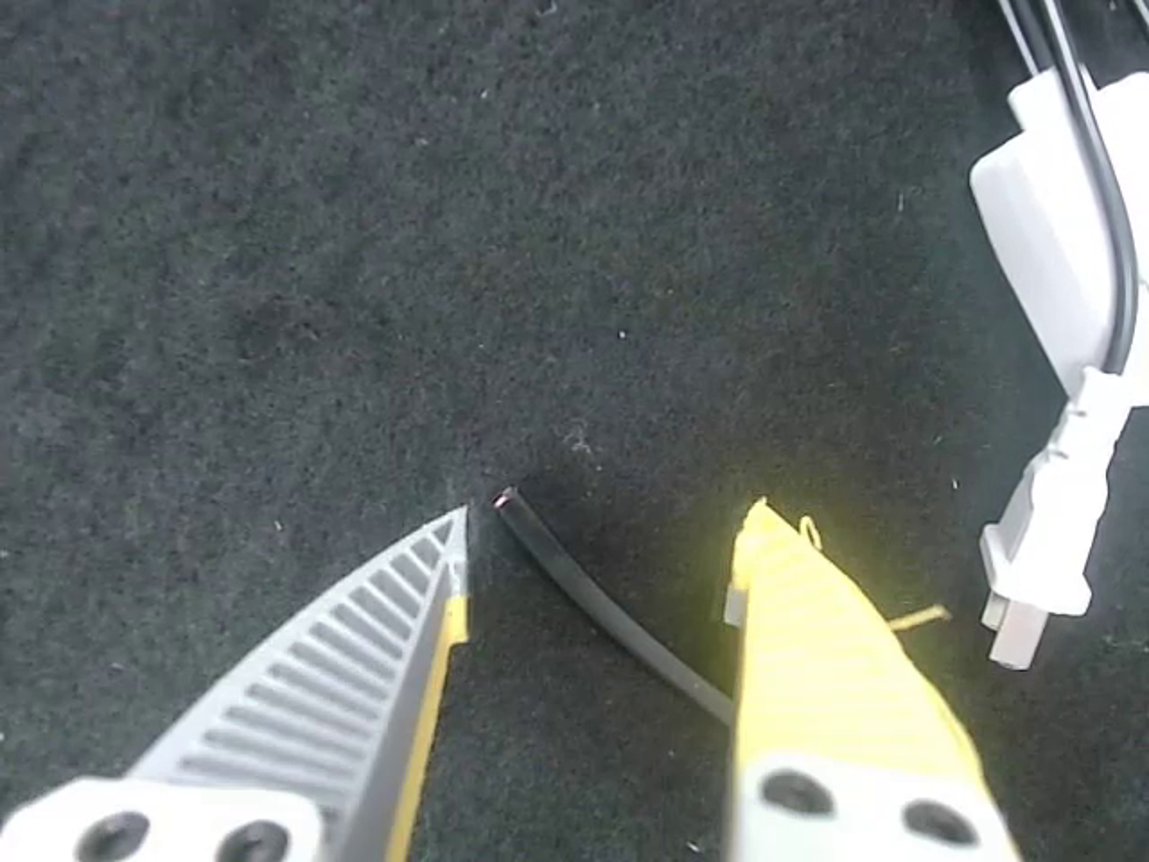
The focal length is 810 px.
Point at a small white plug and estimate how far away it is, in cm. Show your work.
Location: (1034, 552)
Endpoints: (1014, 668), (1071, 399)
Apparent span = √((1071 − 1014)² + (668 − 399)²) = 275 px
Real span ≈ 4.6 cm
Distance from the camera = focal length × real span / apparent span = 810 × 4.6 / 275 = 13.5 cm
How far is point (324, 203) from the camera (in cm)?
12.7
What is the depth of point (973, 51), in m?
0.14
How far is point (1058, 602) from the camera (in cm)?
12.8
